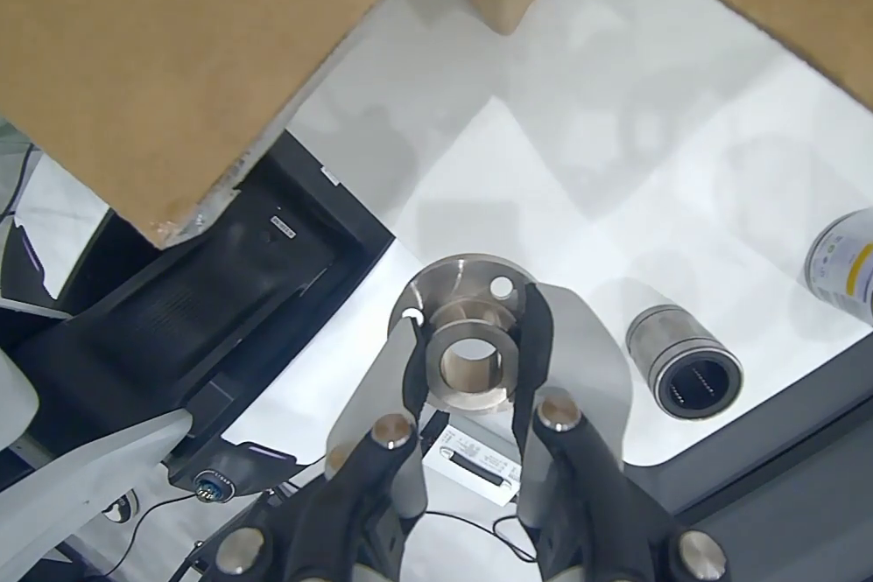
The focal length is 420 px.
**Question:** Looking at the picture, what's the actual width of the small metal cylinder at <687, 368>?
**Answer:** 5.0 cm.

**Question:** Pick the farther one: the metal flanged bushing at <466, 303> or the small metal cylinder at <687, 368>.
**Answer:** The small metal cylinder.

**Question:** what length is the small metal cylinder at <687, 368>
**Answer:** 8.2 cm.

